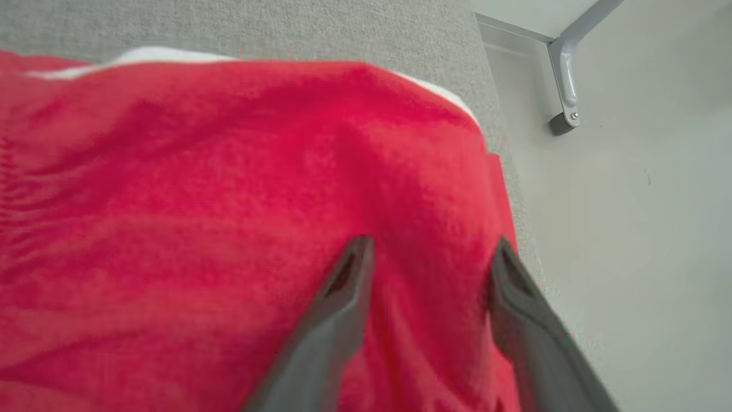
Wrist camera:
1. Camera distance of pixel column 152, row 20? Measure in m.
about 0.168 m
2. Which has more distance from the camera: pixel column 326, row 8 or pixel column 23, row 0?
pixel column 326, row 8
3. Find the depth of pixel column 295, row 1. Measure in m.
about 0.199 m
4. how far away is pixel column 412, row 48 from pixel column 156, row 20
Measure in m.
about 0.126 m
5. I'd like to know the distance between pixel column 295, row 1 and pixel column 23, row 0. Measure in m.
about 0.108 m
